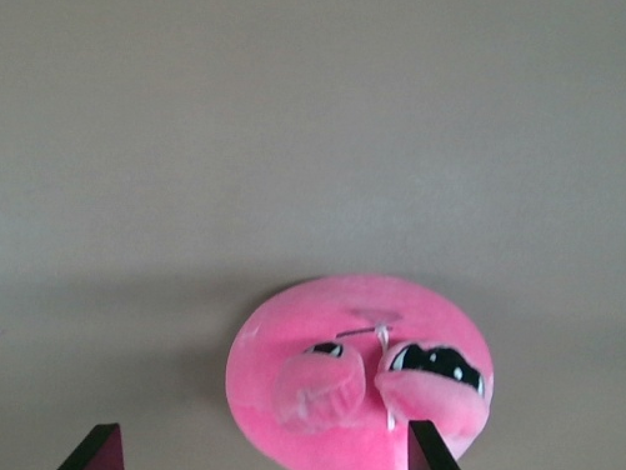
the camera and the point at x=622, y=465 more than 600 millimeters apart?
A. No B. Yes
A.
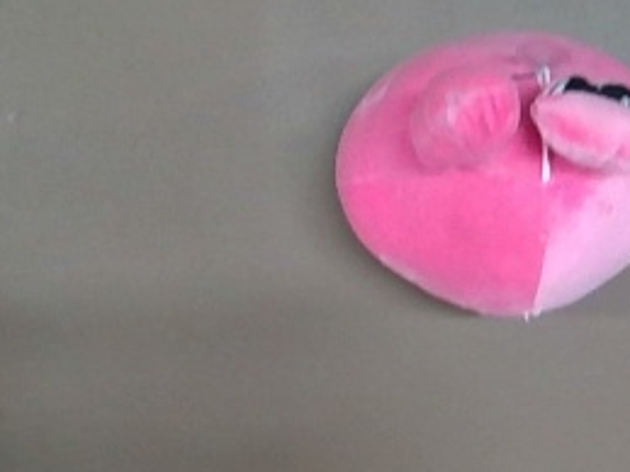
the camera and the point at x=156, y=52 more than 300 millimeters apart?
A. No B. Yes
B.
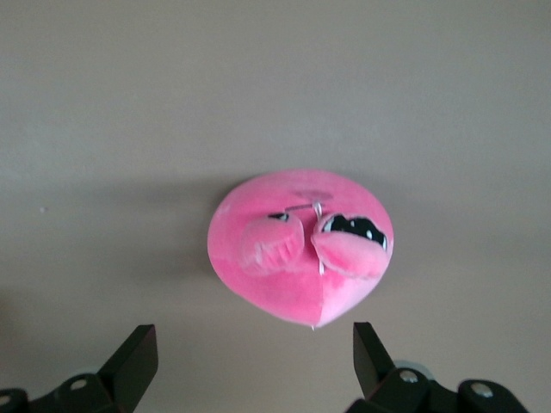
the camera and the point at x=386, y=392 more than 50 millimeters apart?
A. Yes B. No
A.
